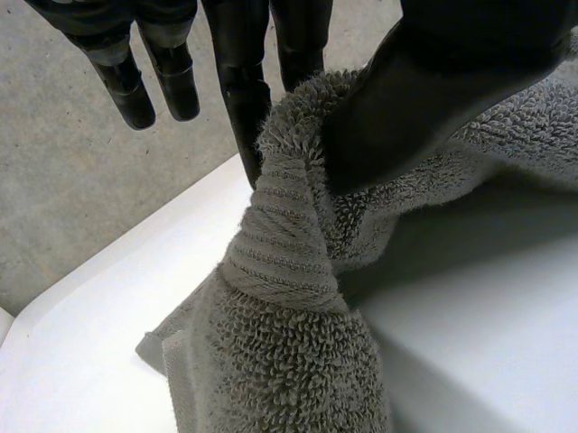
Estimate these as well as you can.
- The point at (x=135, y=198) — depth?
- 26 inches
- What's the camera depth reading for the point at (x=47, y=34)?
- 22 inches
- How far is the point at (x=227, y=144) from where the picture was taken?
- 29 inches
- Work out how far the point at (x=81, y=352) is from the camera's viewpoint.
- 14 inches
